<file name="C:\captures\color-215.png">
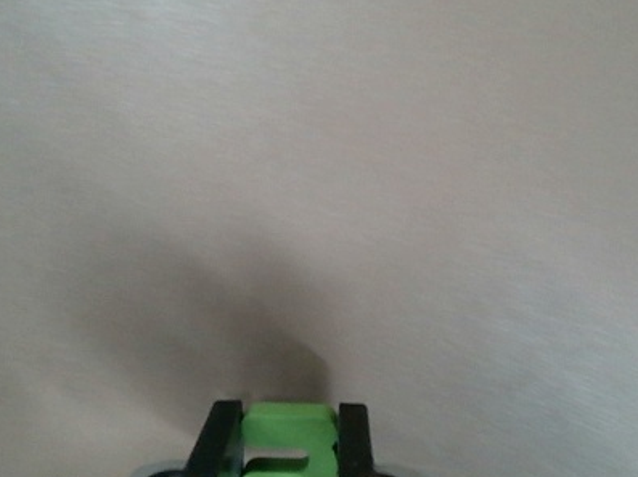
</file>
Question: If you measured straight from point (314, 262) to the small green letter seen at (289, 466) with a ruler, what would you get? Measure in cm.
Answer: 5.1 centimetres

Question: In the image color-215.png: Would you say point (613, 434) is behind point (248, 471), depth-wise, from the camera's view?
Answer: yes

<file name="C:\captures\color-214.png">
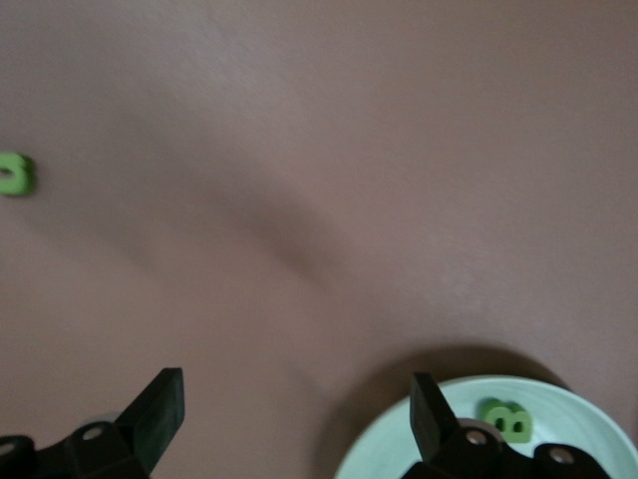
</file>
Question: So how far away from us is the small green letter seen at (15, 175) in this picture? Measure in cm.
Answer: 22.6 centimetres

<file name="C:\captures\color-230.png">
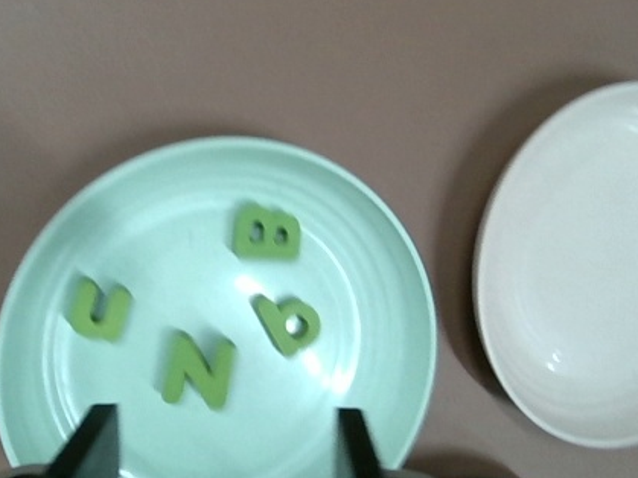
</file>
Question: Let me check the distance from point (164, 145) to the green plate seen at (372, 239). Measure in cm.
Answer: 10.6 centimetres

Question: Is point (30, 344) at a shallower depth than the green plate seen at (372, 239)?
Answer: yes

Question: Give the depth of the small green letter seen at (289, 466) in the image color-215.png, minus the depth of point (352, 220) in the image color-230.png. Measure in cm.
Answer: -12.7 centimetres

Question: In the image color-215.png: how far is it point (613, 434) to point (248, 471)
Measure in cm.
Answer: 10.4 centimetres

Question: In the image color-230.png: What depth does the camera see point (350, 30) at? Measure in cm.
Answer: 28.8 centimetres

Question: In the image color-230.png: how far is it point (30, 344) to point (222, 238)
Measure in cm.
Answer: 9.4 centimetres

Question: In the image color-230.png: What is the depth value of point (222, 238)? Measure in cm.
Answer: 27.1 centimetres

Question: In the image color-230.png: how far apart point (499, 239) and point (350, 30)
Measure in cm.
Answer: 13.2 centimetres

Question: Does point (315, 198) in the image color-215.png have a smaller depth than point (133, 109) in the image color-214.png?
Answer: yes

